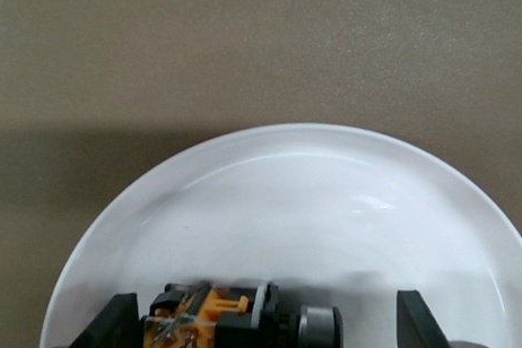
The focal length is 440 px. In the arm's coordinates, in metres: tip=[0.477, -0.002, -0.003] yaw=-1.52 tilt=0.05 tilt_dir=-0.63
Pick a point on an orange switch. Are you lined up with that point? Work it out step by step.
Orange switch: pixel (231, 305)
Spot straight below the gripper: (267, 299)
Error right in the image ≈ -0.012 m
Error up in the image ≈ 0.005 m
Image right, in the arm's axes = (cos(yaw), sin(yaw)) = (cos(-1.52), sin(-1.52)) = (0.051, -0.999)
Image up, in the arm's axes = (-sin(yaw), cos(yaw)) = (0.999, 0.051)
Move = error right × image right + error up × image up = -0.012 × (0.051, -0.999) + 0.005 × (0.999, 0.051) = (0.004, 0.012) m
New position = tip + move = (0.477, -0.002) + (0.004, 0.012) = (0.481, 0.010) m
Length of the move = √(0.004² + 0.012²) = 0.013 m
Lined up (within 0.02 m)? 0.013 < 0.02, so yes
